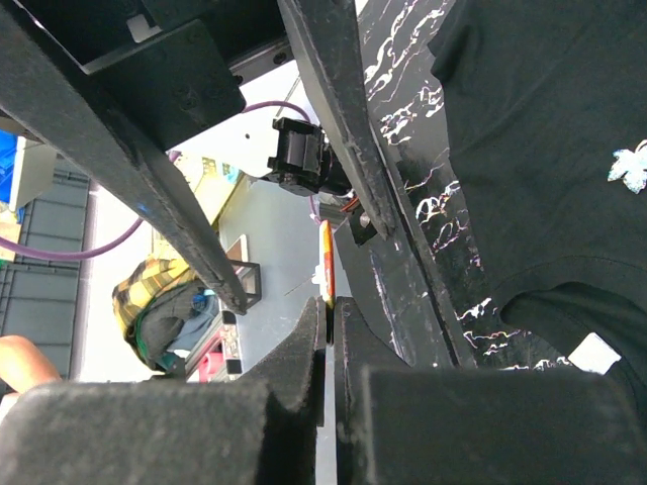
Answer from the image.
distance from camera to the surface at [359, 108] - 13.5 cm
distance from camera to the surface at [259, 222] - 89.6 cm
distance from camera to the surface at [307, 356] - 9.0 cm
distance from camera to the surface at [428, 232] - 49.2 cm
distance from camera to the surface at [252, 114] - 50.9 cm
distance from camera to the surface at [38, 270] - 222.9 cm
